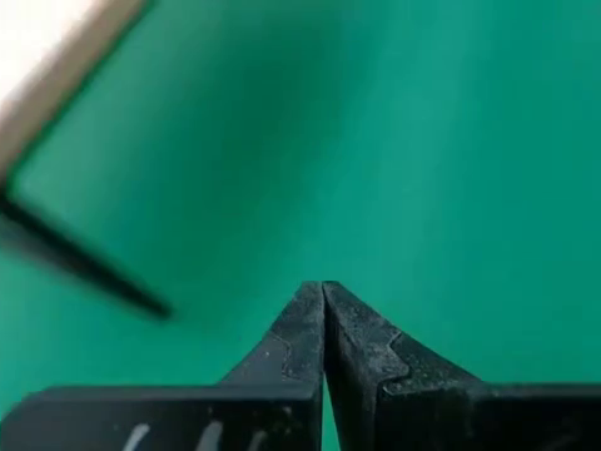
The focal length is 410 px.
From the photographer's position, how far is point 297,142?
0.895ft

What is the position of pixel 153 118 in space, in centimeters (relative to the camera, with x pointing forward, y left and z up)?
(30.3, 11.2, 8.1)

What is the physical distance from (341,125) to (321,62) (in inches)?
2.55

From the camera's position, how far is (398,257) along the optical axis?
8.94 inches

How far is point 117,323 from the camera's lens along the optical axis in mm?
229

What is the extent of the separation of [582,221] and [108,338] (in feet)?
0.886

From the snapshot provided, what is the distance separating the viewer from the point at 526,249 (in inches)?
8.65

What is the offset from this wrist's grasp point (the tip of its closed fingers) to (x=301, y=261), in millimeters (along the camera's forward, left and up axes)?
(124, 6, 0)

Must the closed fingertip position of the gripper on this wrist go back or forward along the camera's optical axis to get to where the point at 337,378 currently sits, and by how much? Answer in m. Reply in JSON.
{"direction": "back", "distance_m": 0.027}

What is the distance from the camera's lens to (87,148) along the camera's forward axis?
296 mm

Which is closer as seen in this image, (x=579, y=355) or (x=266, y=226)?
(x=579, y=355)

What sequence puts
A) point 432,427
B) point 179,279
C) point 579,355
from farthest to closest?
1. point 179,279
2. point 579,355
3. point 432,427

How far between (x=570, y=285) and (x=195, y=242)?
0.205 metres

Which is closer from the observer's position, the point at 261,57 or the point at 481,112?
the point at 481,112

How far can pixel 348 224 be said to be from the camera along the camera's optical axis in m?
0.240

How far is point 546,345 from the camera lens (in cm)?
19.7

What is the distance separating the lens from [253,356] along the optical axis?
0.064 metres

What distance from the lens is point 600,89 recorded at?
26.4 centimetres

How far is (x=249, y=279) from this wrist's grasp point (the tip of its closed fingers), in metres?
0.128

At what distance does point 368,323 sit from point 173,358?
0.558 ft

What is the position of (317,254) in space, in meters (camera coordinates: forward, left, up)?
(0.234, -0.009, -0.017)

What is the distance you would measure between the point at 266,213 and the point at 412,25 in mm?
190

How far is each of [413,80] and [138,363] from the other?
0.830ft

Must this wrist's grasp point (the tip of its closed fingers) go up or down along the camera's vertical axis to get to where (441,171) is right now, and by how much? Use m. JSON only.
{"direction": "up", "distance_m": 0.053}

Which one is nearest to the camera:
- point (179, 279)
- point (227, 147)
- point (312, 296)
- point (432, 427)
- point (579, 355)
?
point (432, 427)

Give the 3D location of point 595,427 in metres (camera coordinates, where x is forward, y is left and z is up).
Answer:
(0.036, -0.025, -0.017)

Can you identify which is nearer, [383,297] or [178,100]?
[383,297]
